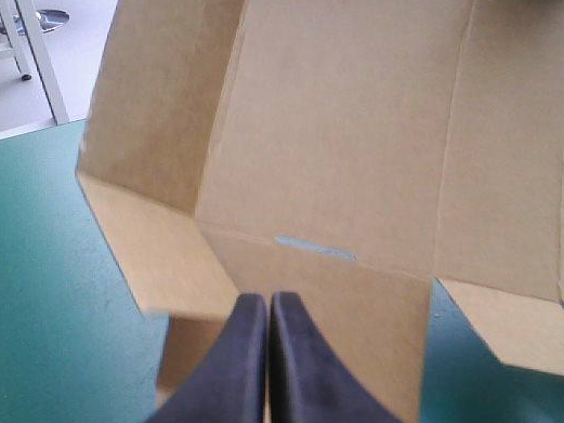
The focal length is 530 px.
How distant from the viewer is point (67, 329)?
0.46 m

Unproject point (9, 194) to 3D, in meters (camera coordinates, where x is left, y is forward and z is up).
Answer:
(0.316, 0.616, 0.020)

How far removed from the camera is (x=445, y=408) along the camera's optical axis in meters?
0.39

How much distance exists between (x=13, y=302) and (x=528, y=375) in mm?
435

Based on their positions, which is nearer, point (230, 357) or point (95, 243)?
point (230, 357)

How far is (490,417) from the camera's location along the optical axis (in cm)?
38.8

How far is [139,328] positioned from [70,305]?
0.241ft

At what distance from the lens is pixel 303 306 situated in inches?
4.19

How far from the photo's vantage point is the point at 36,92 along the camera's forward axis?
77.98 inches

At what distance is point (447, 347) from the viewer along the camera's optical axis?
0.43 meters

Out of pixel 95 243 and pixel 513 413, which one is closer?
pixel 513 413

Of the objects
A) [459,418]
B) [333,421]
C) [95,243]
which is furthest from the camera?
[95,243]

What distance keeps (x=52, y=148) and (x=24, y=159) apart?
0.04m

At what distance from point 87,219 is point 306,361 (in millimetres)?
532

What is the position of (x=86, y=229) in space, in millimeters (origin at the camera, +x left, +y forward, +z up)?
(207, 562, -19)

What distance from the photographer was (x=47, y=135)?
0.71m

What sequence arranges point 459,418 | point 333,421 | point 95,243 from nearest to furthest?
point 333,421, point 459,418, point 95,243

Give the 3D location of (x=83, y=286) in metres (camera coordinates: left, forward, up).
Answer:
(0.185, 0.499, -0.070)

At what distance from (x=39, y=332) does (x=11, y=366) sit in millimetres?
35

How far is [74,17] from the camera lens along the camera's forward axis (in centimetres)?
257.8

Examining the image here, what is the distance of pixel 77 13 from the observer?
2635 mm

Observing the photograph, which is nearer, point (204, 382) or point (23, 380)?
point (204, 382)

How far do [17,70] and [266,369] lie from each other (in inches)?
93.39
